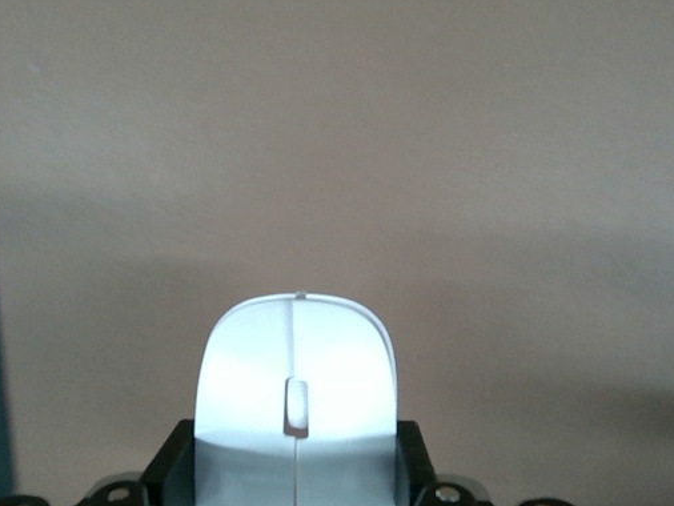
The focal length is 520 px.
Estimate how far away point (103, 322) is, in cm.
30.4
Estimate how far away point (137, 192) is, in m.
0.294
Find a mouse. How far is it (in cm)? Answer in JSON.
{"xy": [296, 381], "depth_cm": 14.0}
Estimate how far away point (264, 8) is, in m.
0.280
